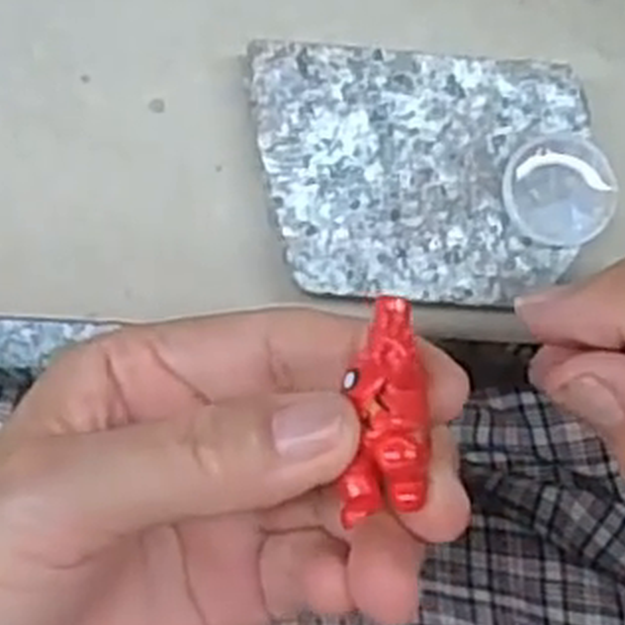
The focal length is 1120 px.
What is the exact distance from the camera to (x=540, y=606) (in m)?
0.342

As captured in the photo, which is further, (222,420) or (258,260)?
(258,260)

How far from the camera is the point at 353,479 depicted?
0.201 m

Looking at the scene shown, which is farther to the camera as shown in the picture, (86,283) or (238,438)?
(86,283)

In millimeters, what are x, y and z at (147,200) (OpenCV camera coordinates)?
(-42, -28, 282)

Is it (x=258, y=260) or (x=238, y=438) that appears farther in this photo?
(x=258, y=260)

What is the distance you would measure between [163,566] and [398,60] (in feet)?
0.424

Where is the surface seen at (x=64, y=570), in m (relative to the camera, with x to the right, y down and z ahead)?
(-0.044, 0.045, 0.201)

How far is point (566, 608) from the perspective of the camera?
0.343 m

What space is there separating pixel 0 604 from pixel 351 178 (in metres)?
0.124

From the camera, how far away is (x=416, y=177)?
26.8 cm

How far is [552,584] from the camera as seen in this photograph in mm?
348

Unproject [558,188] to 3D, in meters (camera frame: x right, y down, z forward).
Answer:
(0.059, -0.030, 0.267)

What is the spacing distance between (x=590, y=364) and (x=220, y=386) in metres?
0.075

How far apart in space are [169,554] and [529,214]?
0.114 metres

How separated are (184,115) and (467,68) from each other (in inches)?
2.85

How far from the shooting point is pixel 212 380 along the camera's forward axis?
0.754 feet

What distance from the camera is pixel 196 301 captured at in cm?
28.3

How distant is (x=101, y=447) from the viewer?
201mm

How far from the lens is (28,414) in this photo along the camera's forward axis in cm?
22.8

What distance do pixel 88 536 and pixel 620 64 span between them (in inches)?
7.13
